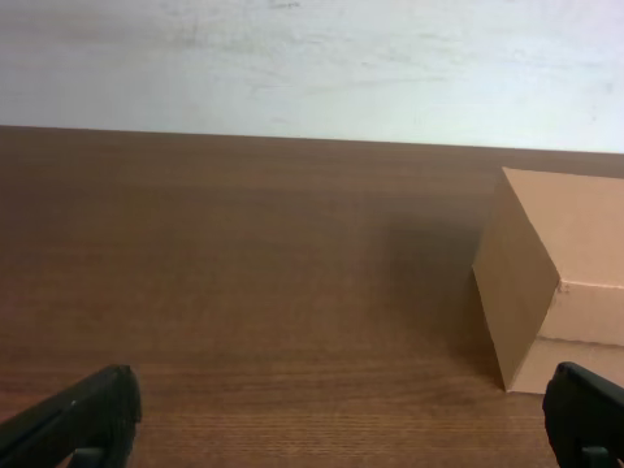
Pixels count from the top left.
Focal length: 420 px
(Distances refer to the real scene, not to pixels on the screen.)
the point at column 433, row 31 / the point at column 475, row 155 distance:
7 inches.
the point at column 560, row 104 / the point at column 241, row 131 distance:
18 inches.
the point at column 264, row 355 / the point at column 324, row 39 distance:
16 inches.
